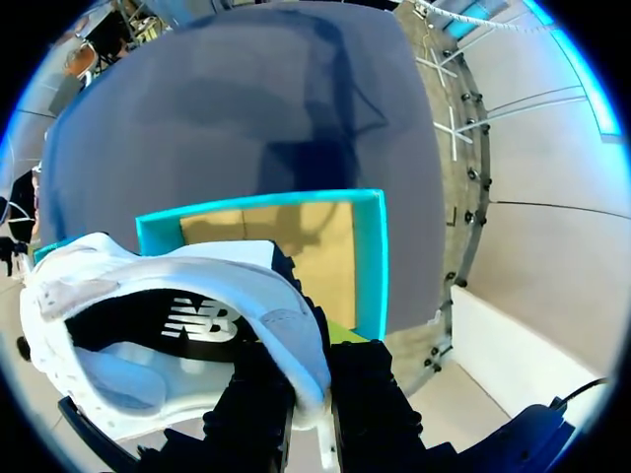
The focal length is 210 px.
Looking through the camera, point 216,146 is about 36.0 cm away.
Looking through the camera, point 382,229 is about 27.3 cm away.
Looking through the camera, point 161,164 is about 35.0 cm away.
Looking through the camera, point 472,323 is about 99.4 cm away.
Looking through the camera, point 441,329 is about 141.8 cm away.
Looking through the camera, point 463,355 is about 115.4 cm away.
